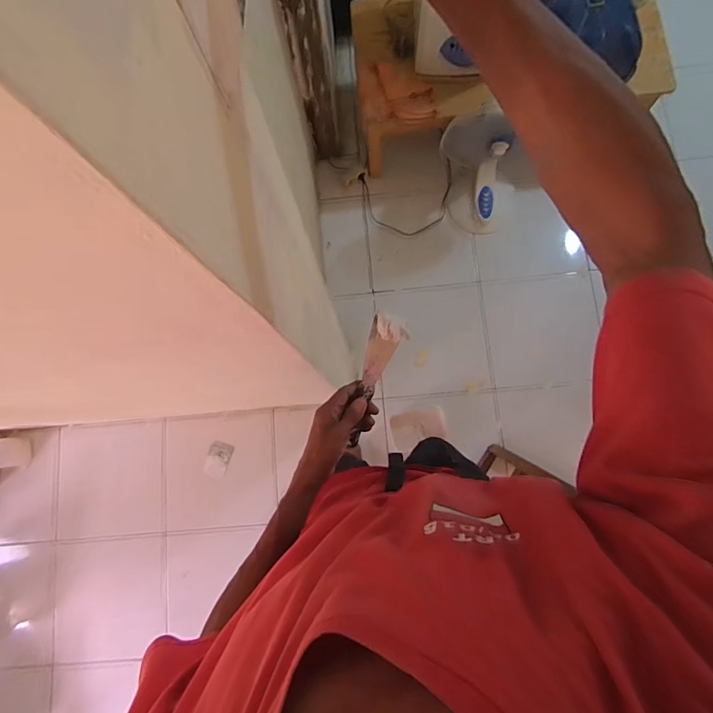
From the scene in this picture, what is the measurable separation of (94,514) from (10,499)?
0.424 m

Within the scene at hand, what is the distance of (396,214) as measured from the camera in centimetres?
163.5

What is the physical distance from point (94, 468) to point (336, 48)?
77.66 inches

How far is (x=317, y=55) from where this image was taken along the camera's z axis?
123.7 cm

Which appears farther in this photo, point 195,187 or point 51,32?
point 195,187

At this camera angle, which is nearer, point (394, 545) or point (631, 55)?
point (394, 545)

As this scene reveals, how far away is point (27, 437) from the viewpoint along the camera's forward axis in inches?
58.83

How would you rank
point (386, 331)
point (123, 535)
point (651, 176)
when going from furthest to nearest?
point (123, 535) > point (386, 331) > point (651, 176)

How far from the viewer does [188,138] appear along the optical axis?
218 millimetres

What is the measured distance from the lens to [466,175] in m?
1.601

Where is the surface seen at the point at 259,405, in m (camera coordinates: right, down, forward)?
(-0.372, 0.190, 1.600)

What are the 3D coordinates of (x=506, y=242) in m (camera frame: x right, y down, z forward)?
(0.544, -0.415, 1.515)

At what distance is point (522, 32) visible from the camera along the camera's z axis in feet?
0.814

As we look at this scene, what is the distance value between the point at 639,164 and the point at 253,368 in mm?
1411

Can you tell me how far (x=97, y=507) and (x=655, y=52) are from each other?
2.534 meters

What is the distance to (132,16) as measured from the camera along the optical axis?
0.171 m

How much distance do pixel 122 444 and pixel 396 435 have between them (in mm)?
990

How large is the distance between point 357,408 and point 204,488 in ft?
3.799

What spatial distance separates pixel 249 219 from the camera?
1.072 feet

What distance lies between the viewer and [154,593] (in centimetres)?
149.0

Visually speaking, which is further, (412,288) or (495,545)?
(412,288)

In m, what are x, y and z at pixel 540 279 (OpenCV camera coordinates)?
(0.609, -0.254, 1.374)

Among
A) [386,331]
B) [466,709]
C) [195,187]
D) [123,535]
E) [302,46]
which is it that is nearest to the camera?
[466,709]
